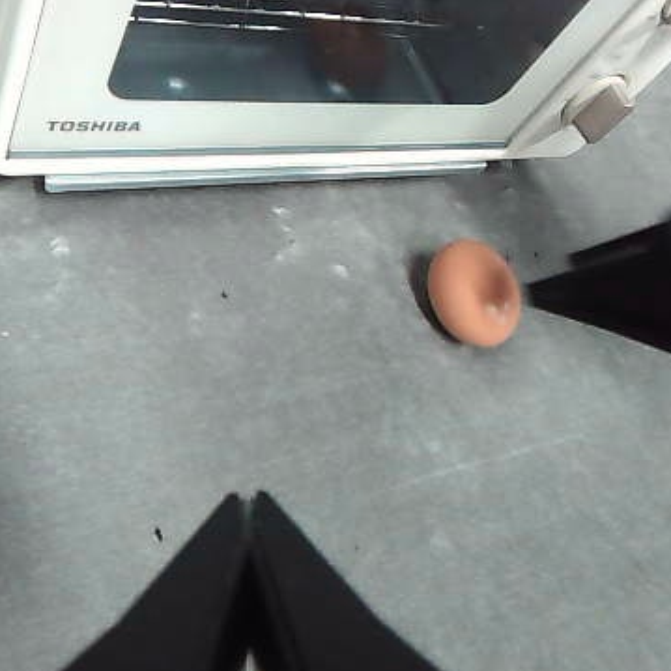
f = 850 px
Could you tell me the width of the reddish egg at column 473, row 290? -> Close to 0.051 metres.
